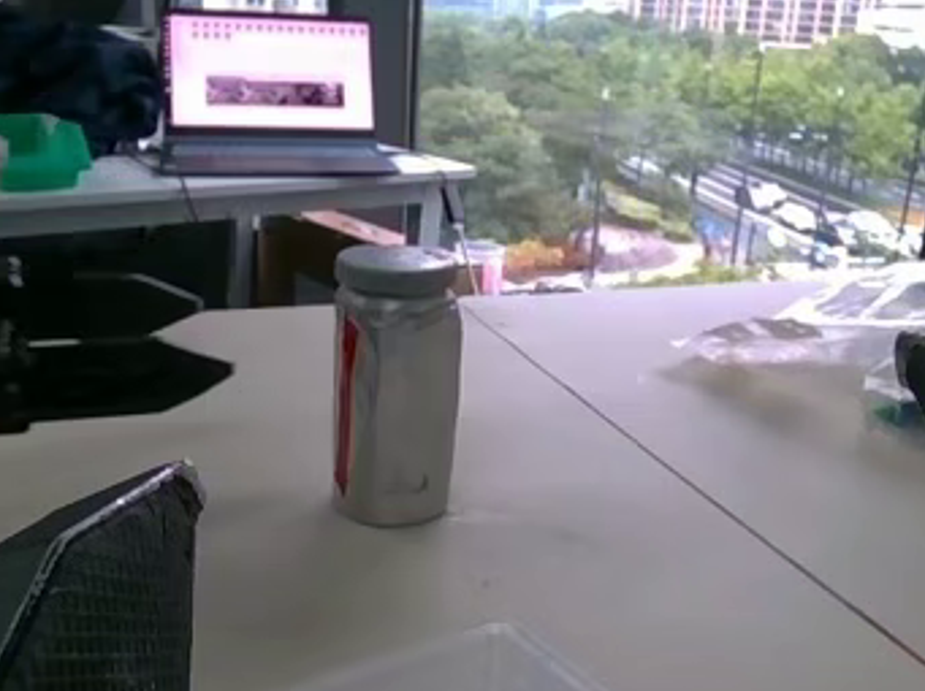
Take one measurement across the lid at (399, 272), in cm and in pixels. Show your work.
Actual size ≈ 4.7 cm
Endpoints: (337, 272), (454, 272)
Apparent size = 454 − 337 = 117 px
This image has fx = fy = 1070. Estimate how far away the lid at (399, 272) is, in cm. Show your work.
Depth = focal length × actual size / apparent size = 1070 × 4.7 / 117 = 43.0 cm
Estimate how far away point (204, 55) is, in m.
1.479
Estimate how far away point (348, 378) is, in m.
0.441
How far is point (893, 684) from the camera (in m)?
0.380
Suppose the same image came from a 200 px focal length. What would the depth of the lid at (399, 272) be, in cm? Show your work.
Depth = focal length × actual size / apparent size = 200 × 4.7 / 117 = 8.0 cm
